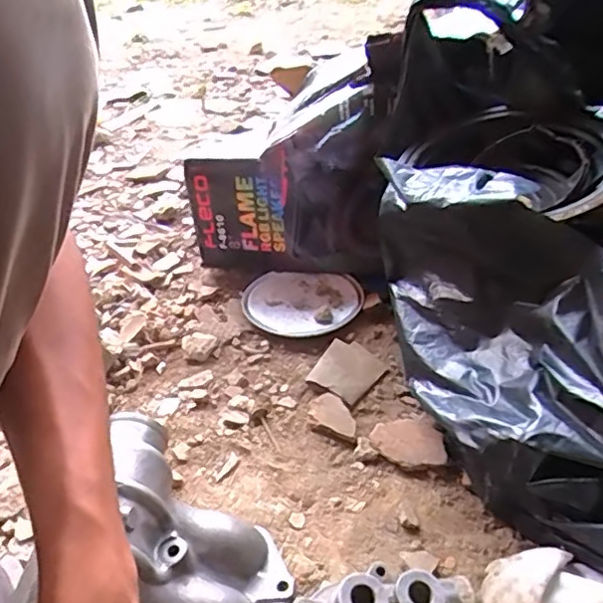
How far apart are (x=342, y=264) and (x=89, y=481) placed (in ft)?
1.53

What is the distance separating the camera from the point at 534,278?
47.7cm

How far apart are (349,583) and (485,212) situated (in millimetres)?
300

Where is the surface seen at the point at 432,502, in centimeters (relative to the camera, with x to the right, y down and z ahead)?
(10.9, 16.7, 48.5)

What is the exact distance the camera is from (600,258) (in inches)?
17.39

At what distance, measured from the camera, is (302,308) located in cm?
67.7

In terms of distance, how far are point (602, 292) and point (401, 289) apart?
0.18m

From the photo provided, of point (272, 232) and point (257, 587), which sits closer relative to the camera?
point (257, 587)

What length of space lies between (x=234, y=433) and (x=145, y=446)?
5.55 inches

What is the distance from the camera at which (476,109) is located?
630 millimetres

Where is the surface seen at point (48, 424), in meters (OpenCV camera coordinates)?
(-0.133, 0.064, 0.307)

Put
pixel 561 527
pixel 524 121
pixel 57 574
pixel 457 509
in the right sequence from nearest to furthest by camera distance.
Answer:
1. pixel 57 574
2. pixel 561 527
3. pixel 457 509
4. pixel 524 121

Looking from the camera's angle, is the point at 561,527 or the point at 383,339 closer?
the point at 561,527

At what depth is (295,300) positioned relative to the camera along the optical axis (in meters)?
0.69

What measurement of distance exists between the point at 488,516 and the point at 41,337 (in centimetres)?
36.7

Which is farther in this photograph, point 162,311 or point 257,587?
point 162,311

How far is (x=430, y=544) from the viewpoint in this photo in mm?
458

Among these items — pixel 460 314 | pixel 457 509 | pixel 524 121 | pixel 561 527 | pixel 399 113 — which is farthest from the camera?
pixel 399 113

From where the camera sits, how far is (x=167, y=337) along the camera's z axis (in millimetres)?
657

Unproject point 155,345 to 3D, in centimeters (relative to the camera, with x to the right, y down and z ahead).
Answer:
(-16.2, 4.9, 65.0)

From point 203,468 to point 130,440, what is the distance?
124mm

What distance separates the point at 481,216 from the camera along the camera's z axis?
0.48 meters

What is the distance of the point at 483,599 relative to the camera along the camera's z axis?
39.7 centimetres
